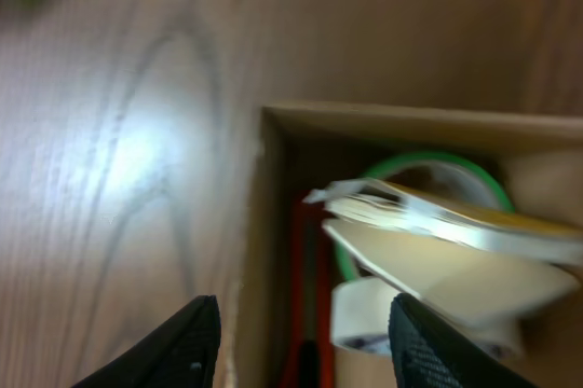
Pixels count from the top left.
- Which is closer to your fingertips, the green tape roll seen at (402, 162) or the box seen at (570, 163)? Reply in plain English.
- Go with the green tape roll.
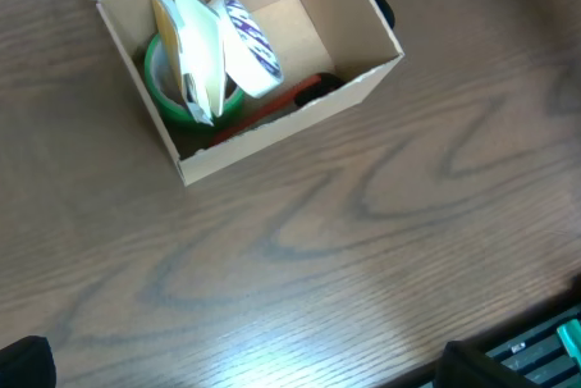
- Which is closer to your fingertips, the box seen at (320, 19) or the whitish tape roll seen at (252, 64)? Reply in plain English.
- Go with the whitish tape roll.
